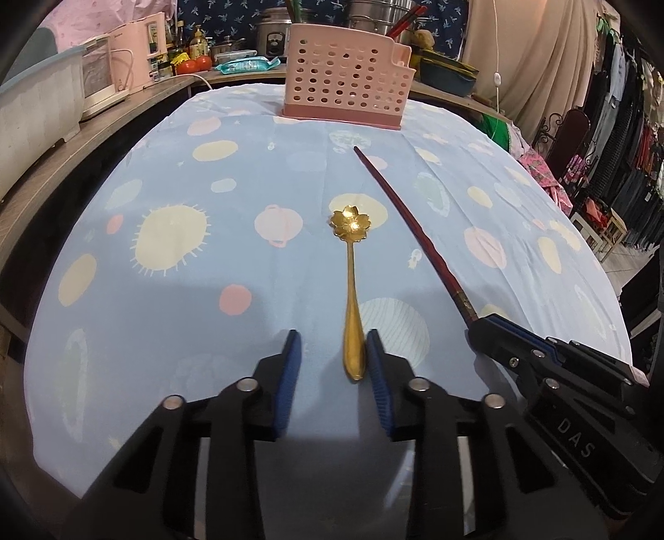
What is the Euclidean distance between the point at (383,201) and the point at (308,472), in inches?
7.9 in.
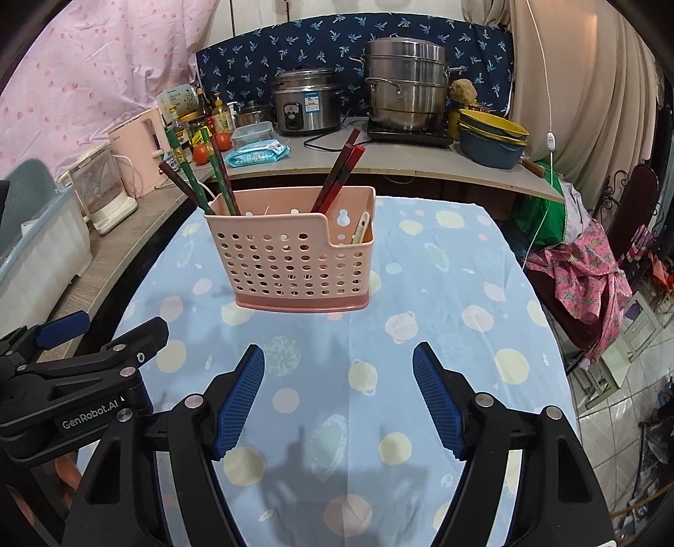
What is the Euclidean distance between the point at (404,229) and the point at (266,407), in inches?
14.5 in.
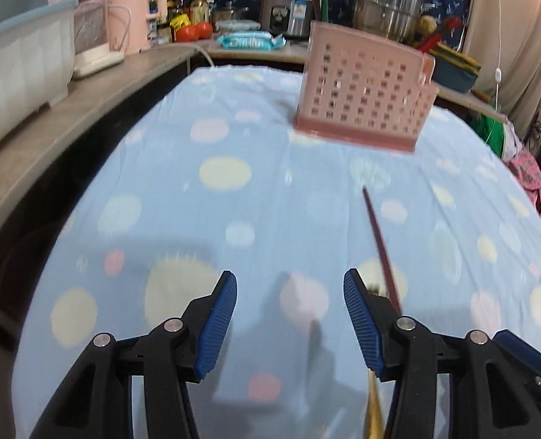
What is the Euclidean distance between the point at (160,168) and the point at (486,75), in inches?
57.4 in.
